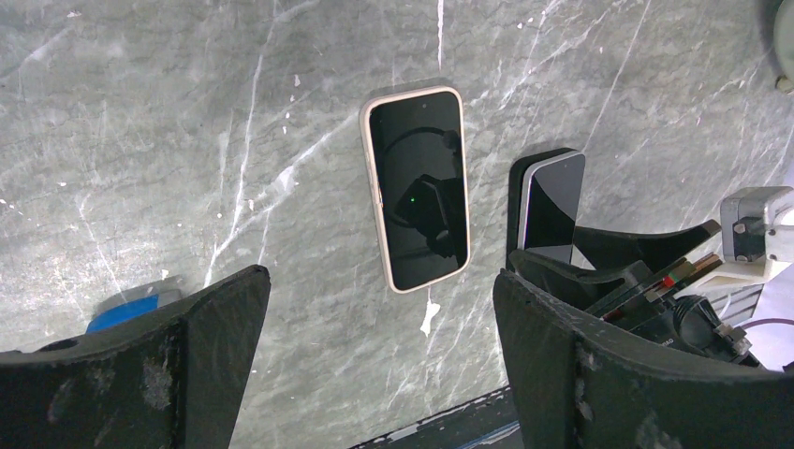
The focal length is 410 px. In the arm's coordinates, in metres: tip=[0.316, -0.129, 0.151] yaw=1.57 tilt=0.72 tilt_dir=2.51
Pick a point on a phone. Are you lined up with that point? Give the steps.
Phone: pixel (412, 121)
Where the gripper would land if lowered straight down: (290, 191)
Offset right in the picture ≈ 0.083 m
Offset up in the picture ≈ 0.045 m
Picture right, in the arm's axes = (cos(yaw), sin(yaw)) = (cos(1.57), sin(1.57)) = (0.001, 1.000)
Picture up, in the arm's axes = (-sin(yaw), cos(yaw)) = (-1.000, 0.001)
Move = offset right × picture right + offset up × picture up = 0.083 × (0.001, 1.000) + 0.045 × (-1.000, 0.001) = (-0.045, 0.083) m
New position = tip + move = (0.316, -0.129) + (-0.045, 0.083) = (0.271, -0.046) m
Length of the move = √((-0.045)² + 0.083²) = 0.094 m
Lined up (within 0.02 m)? 0.094 ≥ 0.02, so no
